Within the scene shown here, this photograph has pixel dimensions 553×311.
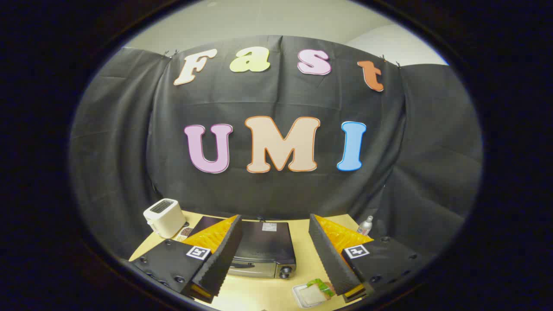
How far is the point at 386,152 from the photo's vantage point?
2.393 ft

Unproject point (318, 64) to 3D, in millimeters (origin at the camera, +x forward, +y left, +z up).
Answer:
(597, -215, 626)

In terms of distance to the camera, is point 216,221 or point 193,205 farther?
point 193,205

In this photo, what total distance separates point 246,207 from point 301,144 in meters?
0.520

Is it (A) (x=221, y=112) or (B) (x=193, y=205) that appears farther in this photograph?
(B) (x=193, y=205)

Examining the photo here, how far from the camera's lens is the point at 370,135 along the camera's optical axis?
0.707m

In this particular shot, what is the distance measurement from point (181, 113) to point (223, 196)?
0.626m

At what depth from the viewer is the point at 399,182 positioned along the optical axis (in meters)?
0.711

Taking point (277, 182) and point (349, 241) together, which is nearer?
point (349, 241)

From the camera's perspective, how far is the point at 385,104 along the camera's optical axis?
25.82 inches

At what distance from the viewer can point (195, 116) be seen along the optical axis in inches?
25.83

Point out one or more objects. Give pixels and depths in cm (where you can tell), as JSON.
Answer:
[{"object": "toaster oven", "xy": [263, 250], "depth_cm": 33.3}, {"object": "table", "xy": [263, 293]}]

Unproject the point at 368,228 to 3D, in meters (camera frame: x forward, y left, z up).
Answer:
(0.470, -0.395, -0.343)

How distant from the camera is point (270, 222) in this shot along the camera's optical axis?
1.587 feet

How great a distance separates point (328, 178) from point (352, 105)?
495mm

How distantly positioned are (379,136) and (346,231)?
2.826 feet

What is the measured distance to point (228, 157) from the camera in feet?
2.346

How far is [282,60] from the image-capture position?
591mm
